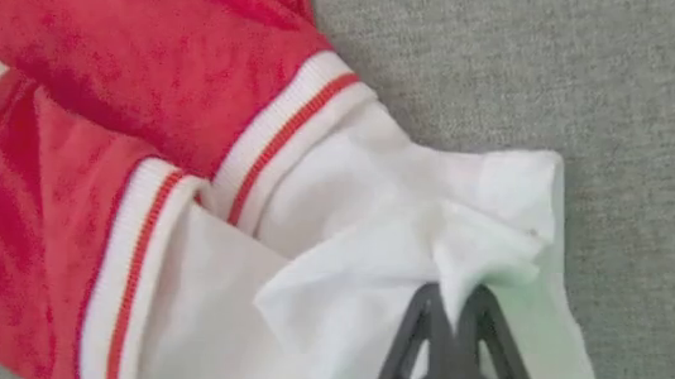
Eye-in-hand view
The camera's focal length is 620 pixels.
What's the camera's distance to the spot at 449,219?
4.1 inches
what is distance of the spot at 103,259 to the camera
5.0 inches
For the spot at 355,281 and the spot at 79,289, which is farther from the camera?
the spot at 79,289
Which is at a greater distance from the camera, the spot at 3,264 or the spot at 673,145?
the spot at 3,264
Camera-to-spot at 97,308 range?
5.0 inches
